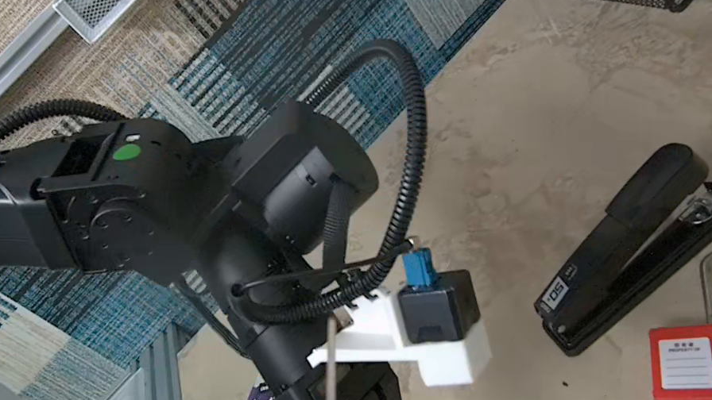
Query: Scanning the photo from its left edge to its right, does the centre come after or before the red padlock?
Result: Before
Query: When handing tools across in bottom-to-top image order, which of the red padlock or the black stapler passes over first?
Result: The red padlock
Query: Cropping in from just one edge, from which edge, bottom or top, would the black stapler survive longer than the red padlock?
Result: Bottom
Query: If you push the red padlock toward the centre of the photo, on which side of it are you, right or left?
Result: Right
